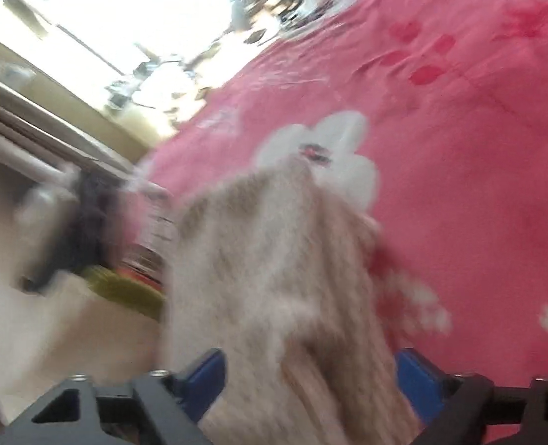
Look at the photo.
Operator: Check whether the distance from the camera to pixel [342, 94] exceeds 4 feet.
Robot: Nope.
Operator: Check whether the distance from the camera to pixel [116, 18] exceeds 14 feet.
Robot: Nope.
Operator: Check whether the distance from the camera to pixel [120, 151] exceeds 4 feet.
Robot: Yep.
